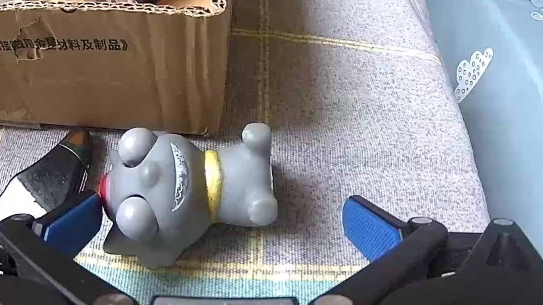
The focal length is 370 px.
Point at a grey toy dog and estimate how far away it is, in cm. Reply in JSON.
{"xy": [163, 190], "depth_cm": 11.8}
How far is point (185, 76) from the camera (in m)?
0.148
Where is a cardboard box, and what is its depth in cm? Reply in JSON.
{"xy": [85, 63], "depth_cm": 14.4}
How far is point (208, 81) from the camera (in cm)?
15.1
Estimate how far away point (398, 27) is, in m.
0.263
